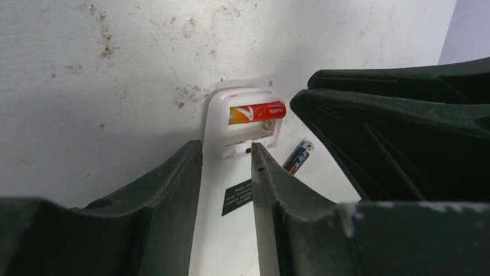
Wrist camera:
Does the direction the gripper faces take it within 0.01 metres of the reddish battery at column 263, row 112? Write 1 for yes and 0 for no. 0
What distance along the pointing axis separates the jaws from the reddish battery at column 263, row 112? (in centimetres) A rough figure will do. 3
